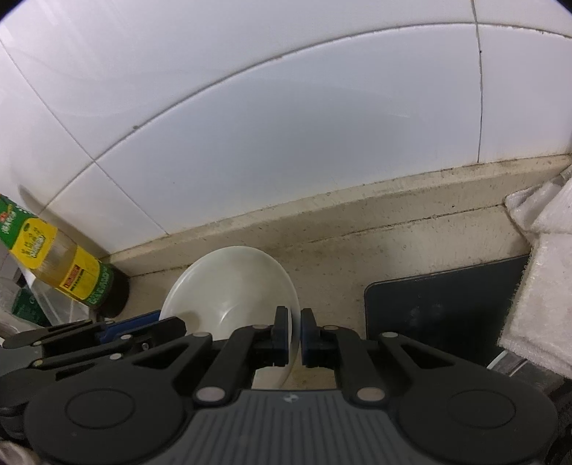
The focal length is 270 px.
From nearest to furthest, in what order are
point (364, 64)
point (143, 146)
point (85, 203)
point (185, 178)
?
point (364, 64) < point (143, 146) < point (185, 178) < point (85, 203)

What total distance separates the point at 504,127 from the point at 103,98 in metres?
0.319

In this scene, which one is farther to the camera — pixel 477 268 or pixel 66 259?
pixel 66 259

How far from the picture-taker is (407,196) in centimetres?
21.1

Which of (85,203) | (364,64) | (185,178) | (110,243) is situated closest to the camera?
(364,64)

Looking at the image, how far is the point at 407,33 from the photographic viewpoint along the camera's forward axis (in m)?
0.121

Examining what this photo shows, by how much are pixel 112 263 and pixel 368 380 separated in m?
0.381

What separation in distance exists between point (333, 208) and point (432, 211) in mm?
92

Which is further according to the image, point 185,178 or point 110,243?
point 110,243

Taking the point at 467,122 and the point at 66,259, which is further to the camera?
the point at 66,259

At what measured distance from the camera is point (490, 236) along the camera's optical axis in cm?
19.0

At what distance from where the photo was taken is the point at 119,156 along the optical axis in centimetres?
20.6

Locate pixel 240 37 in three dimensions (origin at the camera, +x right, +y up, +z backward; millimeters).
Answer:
(-28, 119, -134)

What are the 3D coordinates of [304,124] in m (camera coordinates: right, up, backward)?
(0.013, 0.078, -0.184)

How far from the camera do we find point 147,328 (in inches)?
5.81

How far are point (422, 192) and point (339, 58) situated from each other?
12.6cm

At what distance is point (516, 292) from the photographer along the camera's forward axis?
14.0cm

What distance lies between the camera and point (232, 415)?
0.045 meters

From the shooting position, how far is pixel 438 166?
0.200 meters

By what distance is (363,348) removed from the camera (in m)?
0.081

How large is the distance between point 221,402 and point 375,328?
16.1cm

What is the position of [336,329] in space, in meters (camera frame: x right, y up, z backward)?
(0.020, -0.039, -0.104)

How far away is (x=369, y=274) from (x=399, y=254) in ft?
0.105
